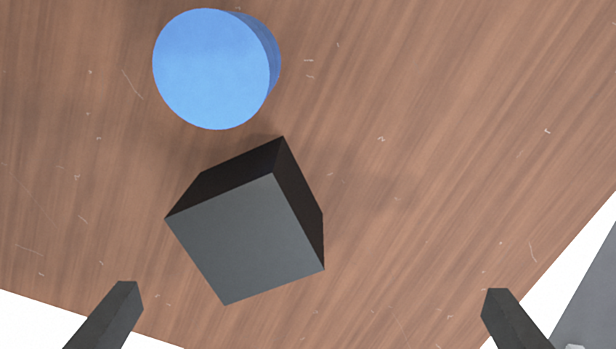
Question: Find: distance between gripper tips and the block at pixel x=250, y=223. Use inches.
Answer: Roughly 1.4 inches.

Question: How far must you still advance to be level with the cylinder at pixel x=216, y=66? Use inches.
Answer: Roughly 1.4 inches.

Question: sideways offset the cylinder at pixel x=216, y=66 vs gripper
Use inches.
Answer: Left: 1.1 inches.

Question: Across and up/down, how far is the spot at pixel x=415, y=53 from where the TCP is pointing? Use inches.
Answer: Right: 1.5 inches, then up: 2.1 inches.

